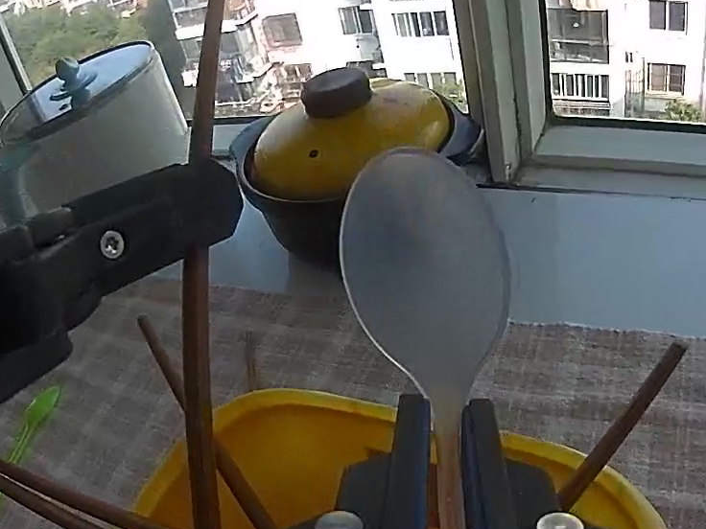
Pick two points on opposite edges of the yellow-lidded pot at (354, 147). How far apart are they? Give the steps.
Actual size ~ 14.8 cm
Edge pixels: (264, 216), (429, 90)
Size in pixels = sqrt((429 - 264)**2 + (216 - 90)**2) = 208 px
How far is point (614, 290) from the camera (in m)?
0.377
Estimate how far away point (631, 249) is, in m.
0.404
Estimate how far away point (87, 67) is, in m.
0.475
